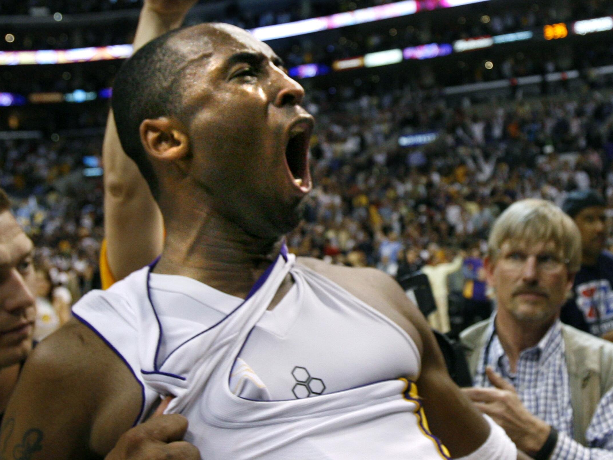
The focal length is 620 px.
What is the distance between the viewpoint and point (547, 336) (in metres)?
2.23

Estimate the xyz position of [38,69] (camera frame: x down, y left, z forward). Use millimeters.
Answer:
(-7685, 12876, 29648)

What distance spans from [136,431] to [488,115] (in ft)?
70.2

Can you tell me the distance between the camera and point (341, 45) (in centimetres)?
2701

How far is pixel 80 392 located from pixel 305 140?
0.66m

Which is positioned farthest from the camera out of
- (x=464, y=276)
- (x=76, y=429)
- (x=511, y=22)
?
(x=511, y=22)

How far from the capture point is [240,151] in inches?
47.5

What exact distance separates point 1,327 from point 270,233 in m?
0.88

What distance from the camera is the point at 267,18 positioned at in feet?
89.8

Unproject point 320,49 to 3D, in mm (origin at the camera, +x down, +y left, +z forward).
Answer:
(-7957, -632, 27270)

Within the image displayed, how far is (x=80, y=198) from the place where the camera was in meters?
22.6

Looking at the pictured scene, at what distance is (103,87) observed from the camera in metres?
29.0

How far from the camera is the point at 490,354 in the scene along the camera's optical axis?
2.41m

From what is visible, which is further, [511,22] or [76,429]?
[511,22]

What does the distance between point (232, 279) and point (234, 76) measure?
42 cm

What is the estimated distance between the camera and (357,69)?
26.6 meters

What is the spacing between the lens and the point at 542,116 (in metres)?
19.7

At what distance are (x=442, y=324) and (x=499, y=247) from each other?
16.2 ft

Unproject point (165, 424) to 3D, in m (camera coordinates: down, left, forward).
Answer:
(0.33, 0.24, 1.04)

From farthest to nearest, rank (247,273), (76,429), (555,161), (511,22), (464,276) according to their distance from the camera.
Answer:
(511,22) → (555,161) → (464,276) → (247,273) → (76,429)

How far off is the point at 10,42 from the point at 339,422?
32.3 meters

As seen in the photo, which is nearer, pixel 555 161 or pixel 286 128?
pixel 286 128
